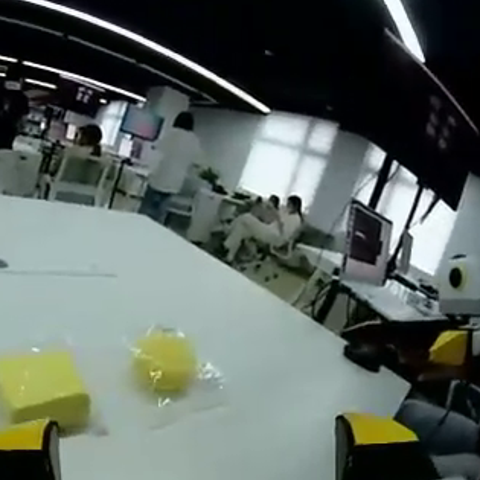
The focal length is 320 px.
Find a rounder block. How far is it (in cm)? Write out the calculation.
Pixel: (165, 360)
Edges: (133, 363), (197, 363)
Size in pixels = 197 − 133 = 64 px
True size ≈ 8.1 cm
Distance from the camera = focal length × true size ÷ size in pixels = 320 × 8.1 ÷ 64 = 40.5 cm
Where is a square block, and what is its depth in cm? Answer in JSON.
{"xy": [40, 383], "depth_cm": 26.4}
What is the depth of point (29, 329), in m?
0.39
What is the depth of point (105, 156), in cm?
277.8
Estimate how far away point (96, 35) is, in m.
4.09
